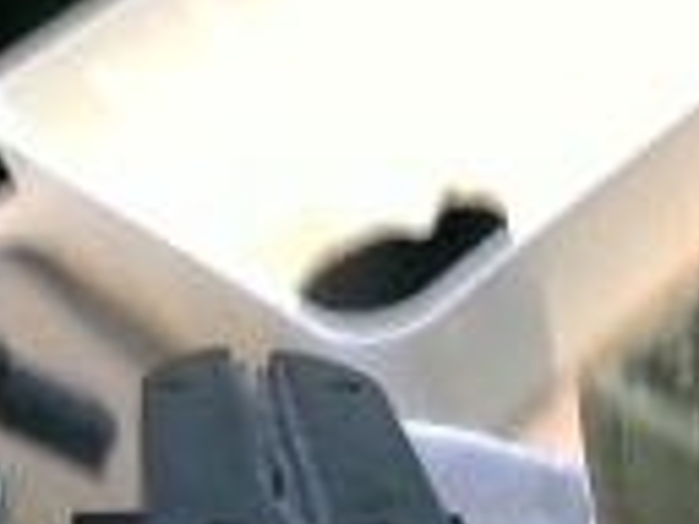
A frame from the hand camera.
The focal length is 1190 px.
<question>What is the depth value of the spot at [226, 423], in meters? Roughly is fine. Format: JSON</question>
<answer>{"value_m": 0.10}</answer>
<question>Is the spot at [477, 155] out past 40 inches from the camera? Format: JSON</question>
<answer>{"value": false}</answer>
